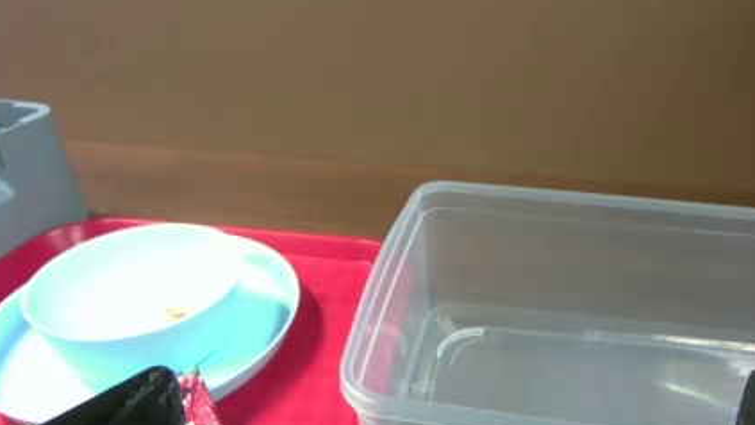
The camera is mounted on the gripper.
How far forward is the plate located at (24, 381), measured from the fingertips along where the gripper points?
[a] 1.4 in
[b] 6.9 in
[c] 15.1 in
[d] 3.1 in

b

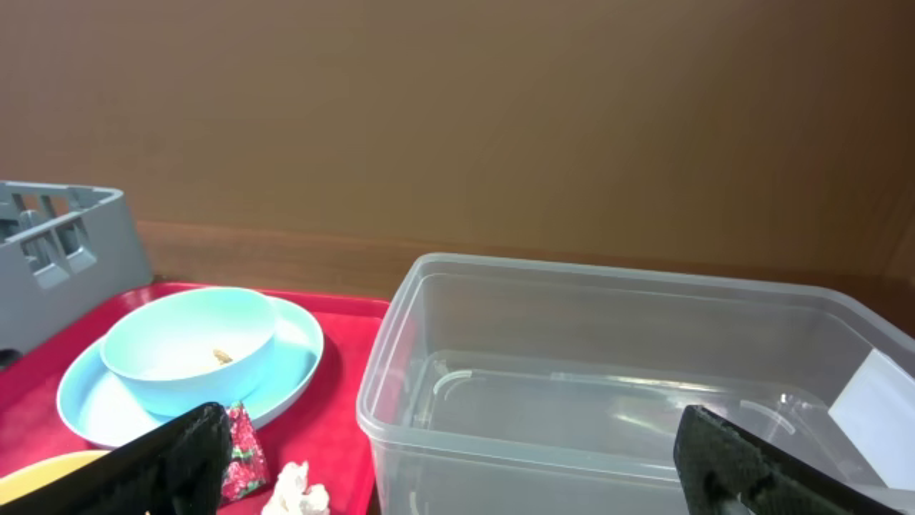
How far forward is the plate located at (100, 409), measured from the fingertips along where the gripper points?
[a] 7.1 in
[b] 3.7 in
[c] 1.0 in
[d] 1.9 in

a

